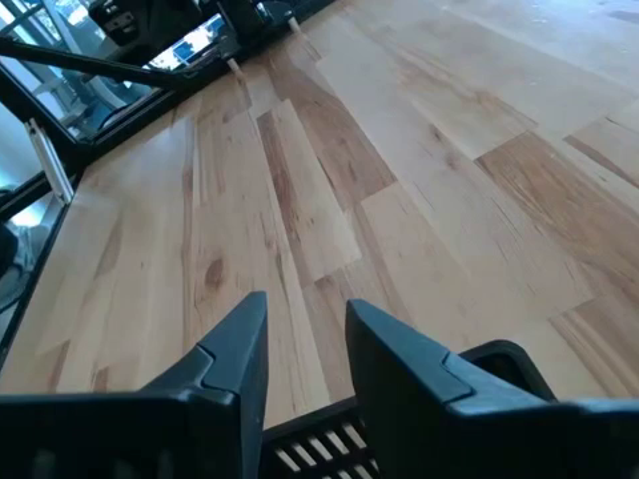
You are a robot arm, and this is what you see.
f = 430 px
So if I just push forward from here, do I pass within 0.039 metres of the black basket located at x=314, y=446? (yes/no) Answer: no
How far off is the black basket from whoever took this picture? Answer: 0.156 metres
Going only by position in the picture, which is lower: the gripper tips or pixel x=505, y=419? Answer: pixel x=505, y=419
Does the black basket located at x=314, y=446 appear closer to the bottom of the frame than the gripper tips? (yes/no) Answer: yes
